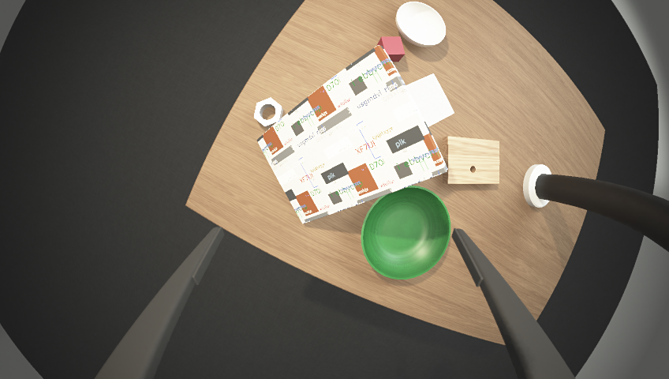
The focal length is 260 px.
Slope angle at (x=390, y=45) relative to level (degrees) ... 0°
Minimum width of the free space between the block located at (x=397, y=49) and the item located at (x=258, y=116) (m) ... 0.176 metres
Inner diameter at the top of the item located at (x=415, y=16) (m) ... 0.088 metres
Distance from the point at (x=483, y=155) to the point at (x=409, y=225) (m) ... 0.180 metres
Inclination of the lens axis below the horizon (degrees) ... 83°
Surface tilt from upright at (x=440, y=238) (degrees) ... 38°
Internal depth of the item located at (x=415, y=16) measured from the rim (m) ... 0.027 metres
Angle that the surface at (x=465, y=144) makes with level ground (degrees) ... 0°
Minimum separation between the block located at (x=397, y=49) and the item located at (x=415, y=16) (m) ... 0.011 metres
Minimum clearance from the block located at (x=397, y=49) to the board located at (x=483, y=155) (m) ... 0.147 metres
